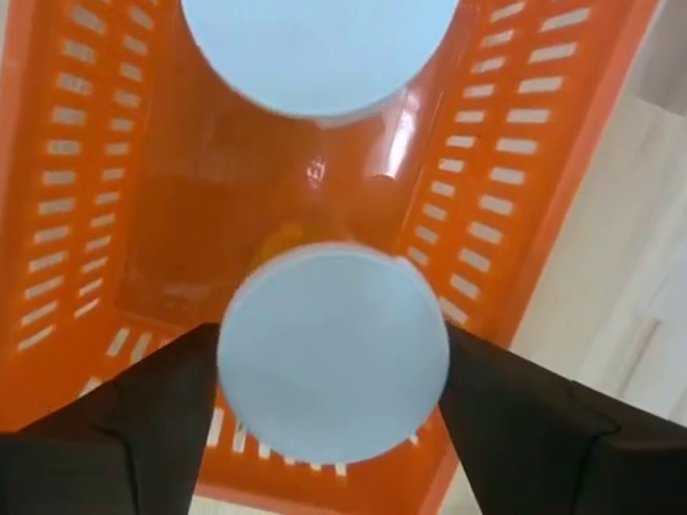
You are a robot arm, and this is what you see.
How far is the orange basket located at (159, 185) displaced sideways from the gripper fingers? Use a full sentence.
The lateral move that lines the hand up with the orange basket is 4.9 centimetres to the left.

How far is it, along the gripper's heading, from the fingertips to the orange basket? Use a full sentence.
Looking down the gripper's axis, the fingertips are behind the orange basket by 5.0 centimetres.

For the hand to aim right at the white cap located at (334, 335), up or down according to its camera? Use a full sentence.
In my own camera frame, to point at the white cap located at (334, 335) I have to go up.

